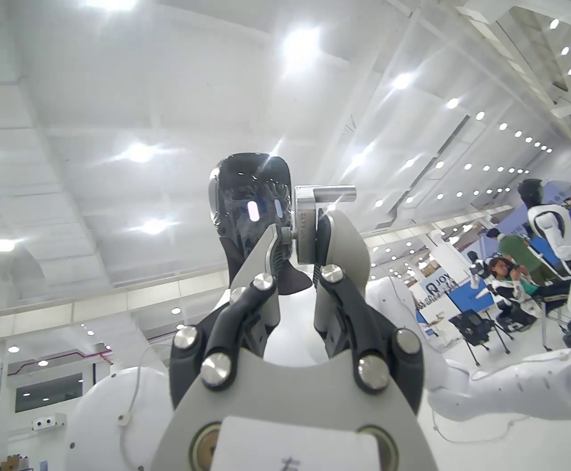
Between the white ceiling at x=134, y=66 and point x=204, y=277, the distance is three hundred seventy-seven centimetres.
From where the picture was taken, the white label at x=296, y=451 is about four centimetres away.
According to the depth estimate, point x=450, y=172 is five hundred sixty centimetres from the camera.
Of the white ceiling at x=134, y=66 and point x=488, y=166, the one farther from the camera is point x=488, y=166.
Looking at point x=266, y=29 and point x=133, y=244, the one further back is point x=133, y=244.
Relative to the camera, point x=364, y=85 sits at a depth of three hundred forty-two centimetres.
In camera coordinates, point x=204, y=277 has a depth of four hundred fifty-seven centimetres.
